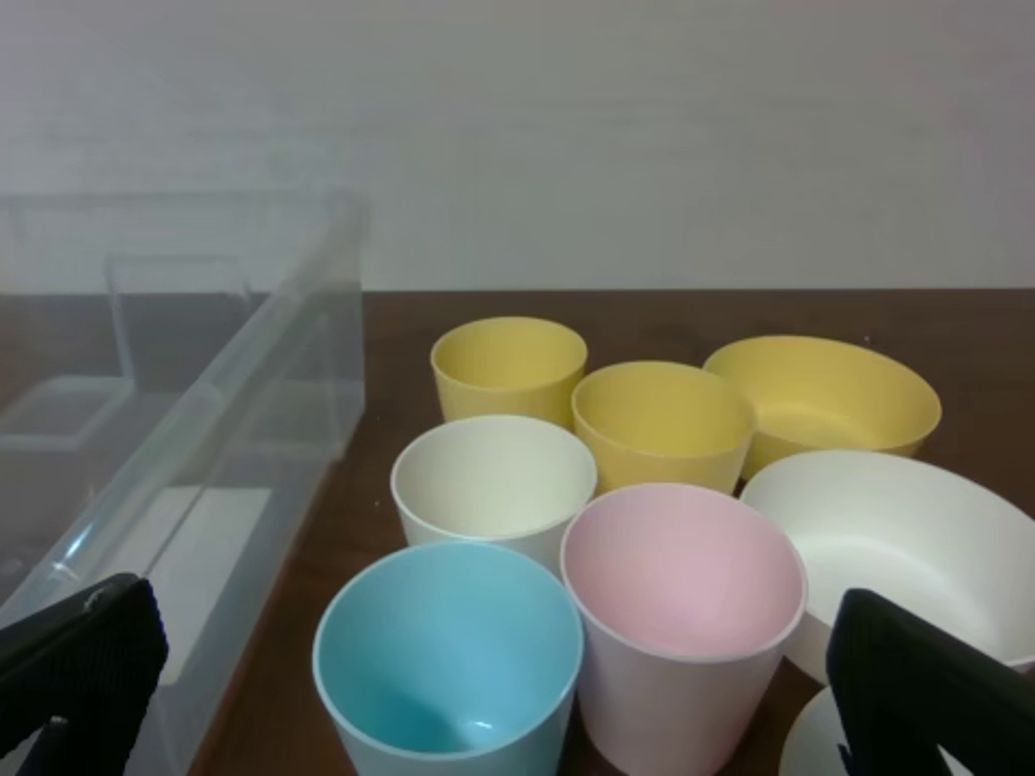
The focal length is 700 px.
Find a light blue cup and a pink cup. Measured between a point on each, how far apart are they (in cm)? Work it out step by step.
Light blue cup: at (451, 626), depth ≈ 24.4 cm
Pink cup: at (686, 580), depth ≈ 26.0 cm
Gap in the image plane ≈ 8.8 cm
Depth gap = 26.0 - 24.4 = 1.6 cm
Distance = √(gap in the image plane² + depth gap²) = √(8.8² + 1.6²) = 8.9 cm
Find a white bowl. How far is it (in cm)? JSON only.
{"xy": [902, 531], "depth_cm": 32.2}
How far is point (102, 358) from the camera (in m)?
0.481
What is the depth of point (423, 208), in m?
0.591
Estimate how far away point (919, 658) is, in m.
0.079
